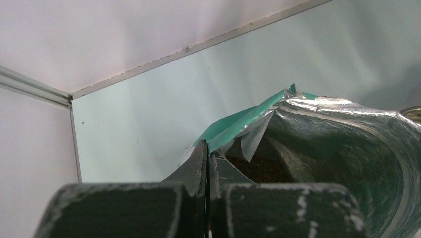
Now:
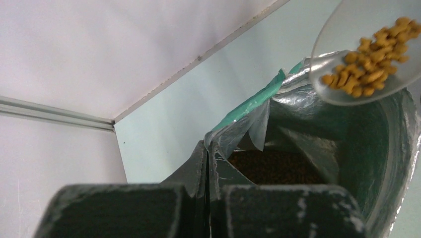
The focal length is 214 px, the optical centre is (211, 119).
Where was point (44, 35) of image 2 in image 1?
out of view
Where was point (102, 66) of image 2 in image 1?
[78, 30]
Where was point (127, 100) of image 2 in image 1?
[95, 75]
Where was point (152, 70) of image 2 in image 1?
[134, 49]
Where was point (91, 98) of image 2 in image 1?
[51, 64]
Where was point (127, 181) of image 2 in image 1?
[81, 168]
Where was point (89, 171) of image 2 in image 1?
[33, 151]
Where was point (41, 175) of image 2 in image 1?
out of view
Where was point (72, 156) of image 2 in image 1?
[13, 130]
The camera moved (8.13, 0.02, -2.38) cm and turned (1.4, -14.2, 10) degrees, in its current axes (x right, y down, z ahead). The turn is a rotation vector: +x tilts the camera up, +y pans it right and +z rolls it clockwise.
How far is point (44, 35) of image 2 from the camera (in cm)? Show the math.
Match in image 1: out of view, so can't triangulate
Estimated depth ≈ 39.2 cm
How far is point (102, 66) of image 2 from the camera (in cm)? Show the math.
Match in image 1: (78, 30)
Lens distortion: small
Without the rotation = (78, 30) rotated by (-1.4, 14.2, -10) degrees = (133, 63)
Parallax in x = 133 - 102 = 31 px
Pixels from centre = 133 - 211 = -78 px
Depth = (focal length · move right - pixels from centre · move ahead) / parallax = (214 · 8.13 - (-78) · (-2.38)) / 31 = (1739.82 - 185.64) / 31 = 1554.18 / 31 = 50.1 cm
